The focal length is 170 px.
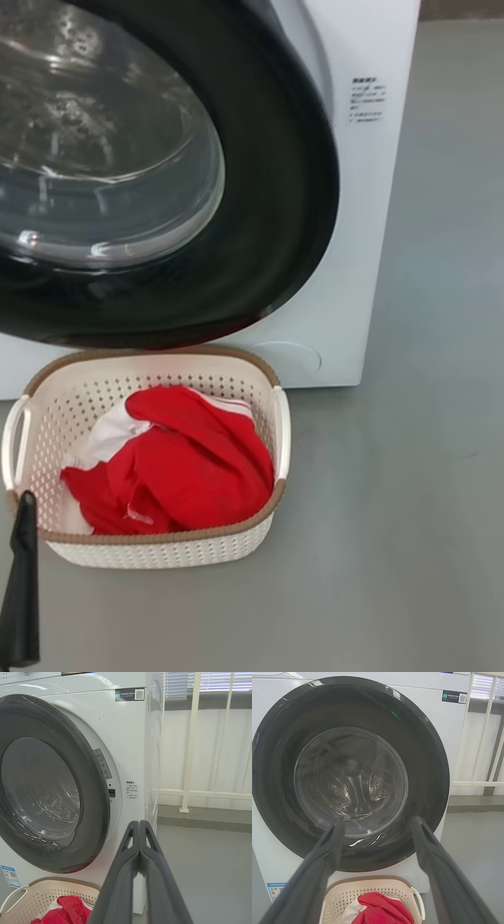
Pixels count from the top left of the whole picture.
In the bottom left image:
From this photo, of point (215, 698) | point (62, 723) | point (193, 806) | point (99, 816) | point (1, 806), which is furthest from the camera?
point (193, 806)

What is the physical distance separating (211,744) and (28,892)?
140.6 centimetres

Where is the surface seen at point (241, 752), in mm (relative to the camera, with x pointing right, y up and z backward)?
(842, 336, -1239)

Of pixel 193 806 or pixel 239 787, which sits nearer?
pixel 239 787

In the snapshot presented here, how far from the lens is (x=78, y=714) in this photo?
1.453 feet

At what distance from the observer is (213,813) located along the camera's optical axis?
1338 millimetres

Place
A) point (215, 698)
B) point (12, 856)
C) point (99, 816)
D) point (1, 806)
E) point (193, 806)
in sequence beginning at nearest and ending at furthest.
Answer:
point (99, 816)
point (1, 806)
point (12, 856)
point (215, 698)
point (193, 806)

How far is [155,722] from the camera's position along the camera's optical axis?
526 mm

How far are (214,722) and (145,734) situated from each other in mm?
1083

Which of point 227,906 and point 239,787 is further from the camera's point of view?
point 239,787

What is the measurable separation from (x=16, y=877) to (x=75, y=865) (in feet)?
1.242

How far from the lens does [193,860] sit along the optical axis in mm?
906

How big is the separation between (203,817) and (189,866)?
0.535 meters

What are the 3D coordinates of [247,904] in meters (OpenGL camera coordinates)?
(0.487, -0.428, -0.625)

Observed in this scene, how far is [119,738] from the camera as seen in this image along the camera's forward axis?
1.416ft

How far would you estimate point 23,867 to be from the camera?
0.674 metres

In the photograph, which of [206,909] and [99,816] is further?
[206,909]

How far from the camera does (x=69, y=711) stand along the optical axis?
1.476 ft

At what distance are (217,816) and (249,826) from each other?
0.224 m

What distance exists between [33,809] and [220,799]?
4.498ft

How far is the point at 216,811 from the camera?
4.471 ft

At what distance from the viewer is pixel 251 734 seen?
1192 millimetres

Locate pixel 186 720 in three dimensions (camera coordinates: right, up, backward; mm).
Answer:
(433, 561, -1261)
